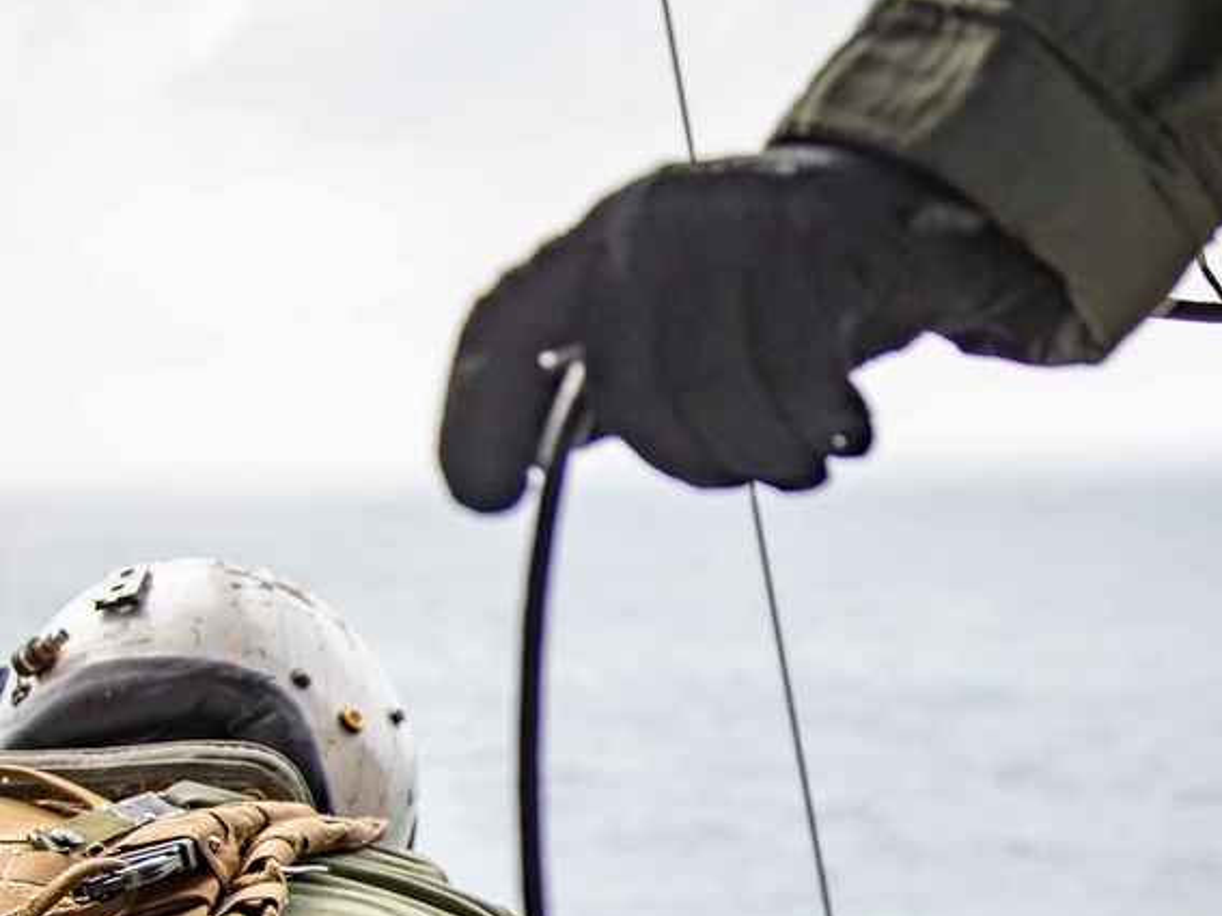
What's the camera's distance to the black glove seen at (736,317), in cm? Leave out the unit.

123.6

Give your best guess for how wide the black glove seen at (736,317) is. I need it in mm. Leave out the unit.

112

